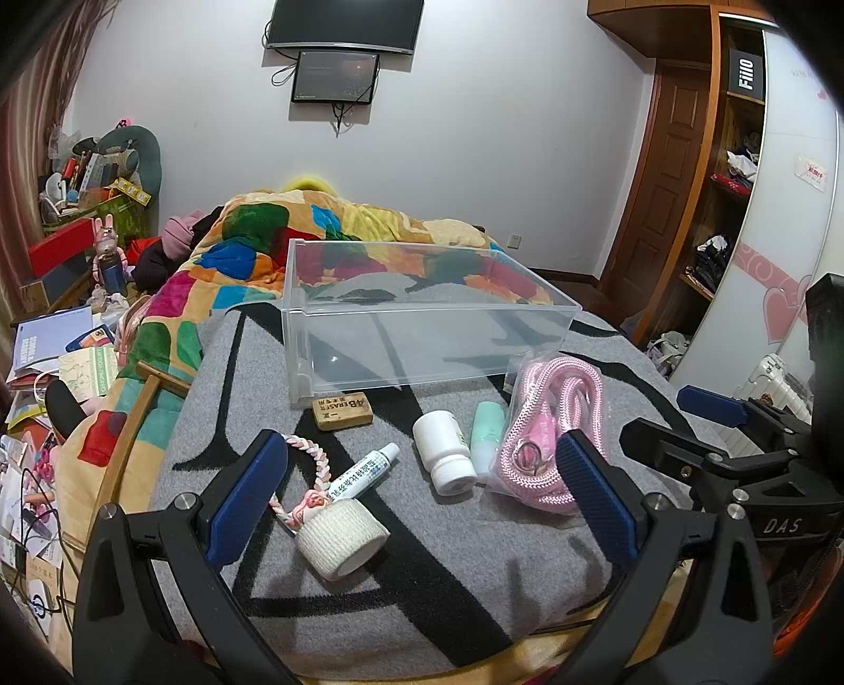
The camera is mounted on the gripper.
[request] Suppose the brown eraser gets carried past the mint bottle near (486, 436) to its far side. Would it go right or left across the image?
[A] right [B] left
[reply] A
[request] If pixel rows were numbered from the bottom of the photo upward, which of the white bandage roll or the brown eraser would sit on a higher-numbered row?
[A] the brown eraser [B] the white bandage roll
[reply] A
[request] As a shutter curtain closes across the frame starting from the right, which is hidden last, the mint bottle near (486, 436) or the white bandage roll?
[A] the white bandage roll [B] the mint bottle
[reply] A
